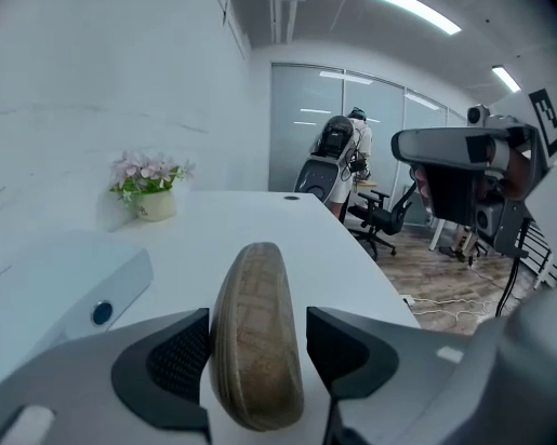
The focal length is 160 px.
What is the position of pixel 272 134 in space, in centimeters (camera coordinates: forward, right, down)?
(206.0, -6.3, -117.8)

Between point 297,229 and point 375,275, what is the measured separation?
19.5 centimetres

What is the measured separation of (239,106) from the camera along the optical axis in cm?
140.8

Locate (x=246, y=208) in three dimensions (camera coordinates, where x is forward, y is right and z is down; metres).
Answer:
(0.498, -0.100, -0.043)

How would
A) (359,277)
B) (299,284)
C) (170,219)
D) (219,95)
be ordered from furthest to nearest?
(219,95) → (170,219) → (359,277) → (299,284)

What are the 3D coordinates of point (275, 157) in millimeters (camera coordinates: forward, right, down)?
(2174, -31, -895)

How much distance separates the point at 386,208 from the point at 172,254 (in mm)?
3015

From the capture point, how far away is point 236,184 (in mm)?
1545

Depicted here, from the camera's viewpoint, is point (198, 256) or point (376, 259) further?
point (376, 259)

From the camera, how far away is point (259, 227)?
0.39 metres

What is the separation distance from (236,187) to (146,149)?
1166 millimetres

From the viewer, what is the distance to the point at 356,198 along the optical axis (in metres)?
2.25

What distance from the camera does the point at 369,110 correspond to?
6.434 ft

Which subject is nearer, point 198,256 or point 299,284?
point 299,284

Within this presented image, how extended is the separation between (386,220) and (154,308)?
5.592ft

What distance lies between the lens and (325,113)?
200.0cm

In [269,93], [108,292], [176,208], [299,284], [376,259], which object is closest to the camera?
[108,292]

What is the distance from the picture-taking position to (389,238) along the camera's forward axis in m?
2.00

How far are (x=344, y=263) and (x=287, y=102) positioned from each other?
2.32 metres

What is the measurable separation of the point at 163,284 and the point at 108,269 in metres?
0.08

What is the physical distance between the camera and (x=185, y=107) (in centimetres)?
56.4

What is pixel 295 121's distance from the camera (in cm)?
202.3

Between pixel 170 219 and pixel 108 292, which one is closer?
pixel 108 292
